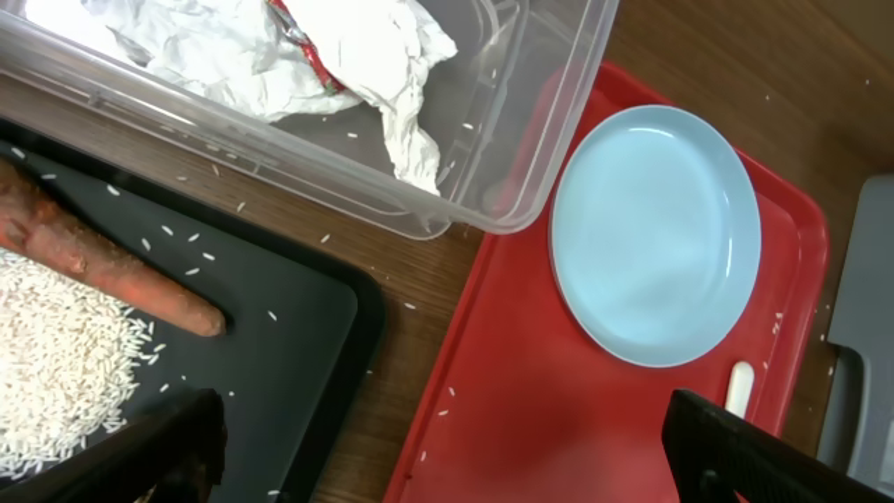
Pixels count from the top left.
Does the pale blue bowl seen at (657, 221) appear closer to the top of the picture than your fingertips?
yes

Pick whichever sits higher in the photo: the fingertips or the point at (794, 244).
the point at (794, 244)

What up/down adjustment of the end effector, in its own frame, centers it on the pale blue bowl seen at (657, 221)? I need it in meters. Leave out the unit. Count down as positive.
0.055

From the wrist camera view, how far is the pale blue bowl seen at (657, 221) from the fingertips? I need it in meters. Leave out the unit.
0.295

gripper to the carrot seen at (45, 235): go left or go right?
left

